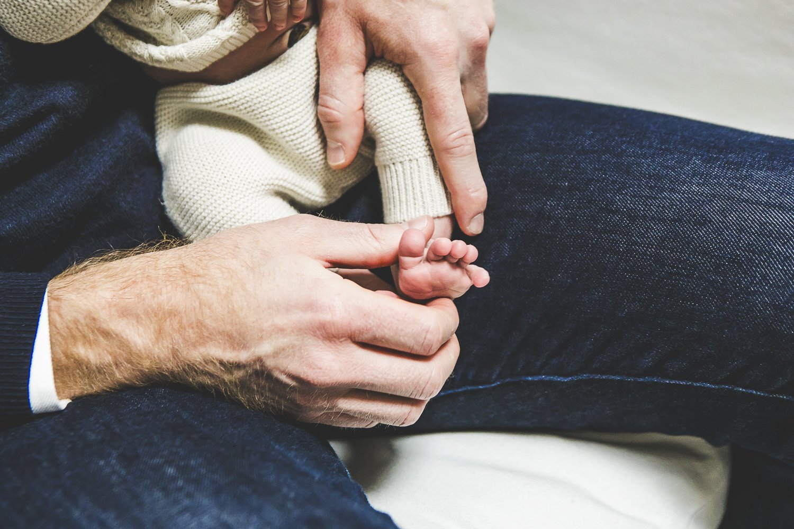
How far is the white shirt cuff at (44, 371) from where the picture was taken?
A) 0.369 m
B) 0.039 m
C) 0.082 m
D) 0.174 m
A
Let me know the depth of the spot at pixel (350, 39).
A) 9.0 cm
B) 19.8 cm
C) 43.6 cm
C
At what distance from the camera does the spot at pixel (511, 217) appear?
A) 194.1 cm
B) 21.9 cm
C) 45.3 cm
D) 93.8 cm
C
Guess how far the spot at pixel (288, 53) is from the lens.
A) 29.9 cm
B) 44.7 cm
B
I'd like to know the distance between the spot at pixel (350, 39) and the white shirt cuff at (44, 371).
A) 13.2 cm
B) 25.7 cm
B
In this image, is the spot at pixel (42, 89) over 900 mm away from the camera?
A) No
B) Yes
A
